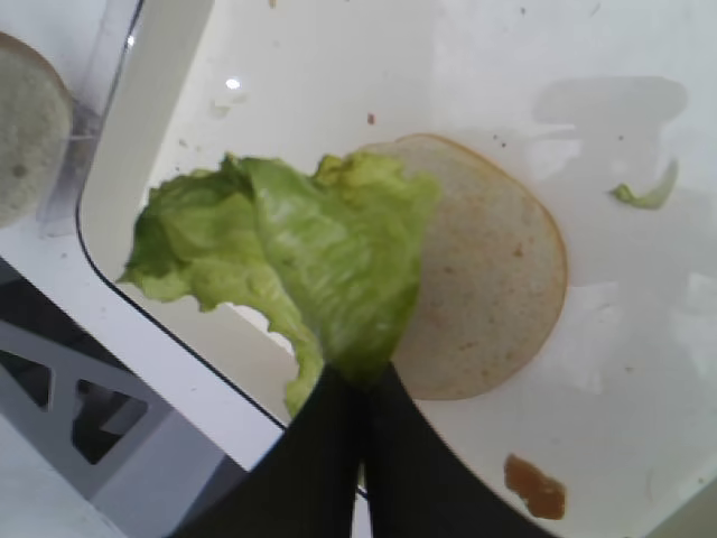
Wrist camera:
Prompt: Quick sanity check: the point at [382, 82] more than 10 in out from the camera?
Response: No

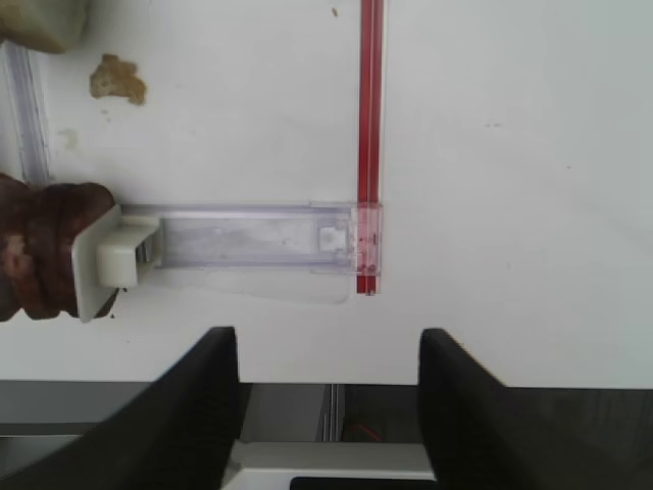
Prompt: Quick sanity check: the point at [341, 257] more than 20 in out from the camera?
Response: No

